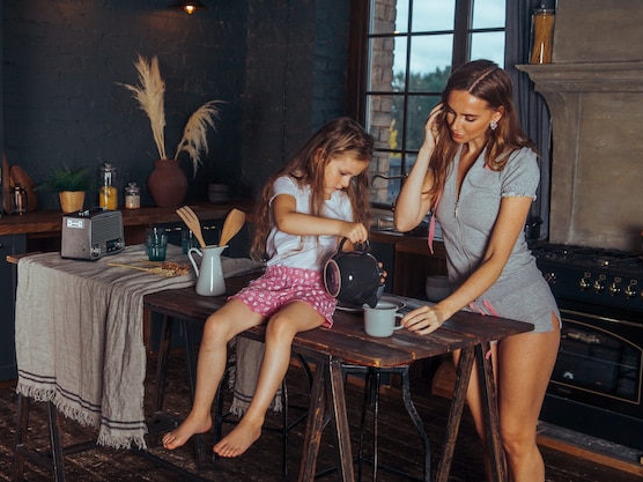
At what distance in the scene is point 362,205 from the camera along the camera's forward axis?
3542 millimetres

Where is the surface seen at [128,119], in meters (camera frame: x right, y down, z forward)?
(-1.30, -0.82, 6.15)

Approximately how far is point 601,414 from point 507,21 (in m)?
2.20

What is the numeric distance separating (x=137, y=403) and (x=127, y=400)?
4 centimetres

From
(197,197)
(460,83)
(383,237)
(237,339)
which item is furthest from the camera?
(197,197)

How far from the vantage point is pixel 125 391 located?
348cm

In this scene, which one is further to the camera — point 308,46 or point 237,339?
point 308,46

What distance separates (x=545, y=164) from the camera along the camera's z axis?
510cm

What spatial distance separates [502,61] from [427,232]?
3.78 feet

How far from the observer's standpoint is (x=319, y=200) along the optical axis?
11.1ft

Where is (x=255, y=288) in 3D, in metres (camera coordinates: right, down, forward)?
(-0.24, 0.17, 3.24)

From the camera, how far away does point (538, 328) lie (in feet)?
9.77

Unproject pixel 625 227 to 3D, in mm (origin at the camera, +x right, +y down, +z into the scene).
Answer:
(1600, -73, 4841)

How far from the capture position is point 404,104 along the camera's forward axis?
6146mm

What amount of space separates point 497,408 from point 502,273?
0.46m

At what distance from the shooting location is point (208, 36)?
650cm

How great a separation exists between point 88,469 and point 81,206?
2108mm

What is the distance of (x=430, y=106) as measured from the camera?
6.04 metres

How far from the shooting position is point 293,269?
3323 mm

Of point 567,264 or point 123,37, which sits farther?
point 123,37

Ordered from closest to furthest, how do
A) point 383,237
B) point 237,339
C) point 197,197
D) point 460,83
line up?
1. point 460,83
2. point 237,339
3. point 383,237
4. point 197,197

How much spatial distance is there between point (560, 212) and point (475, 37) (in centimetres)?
134

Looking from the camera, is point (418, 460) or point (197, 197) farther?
point (197, 197)
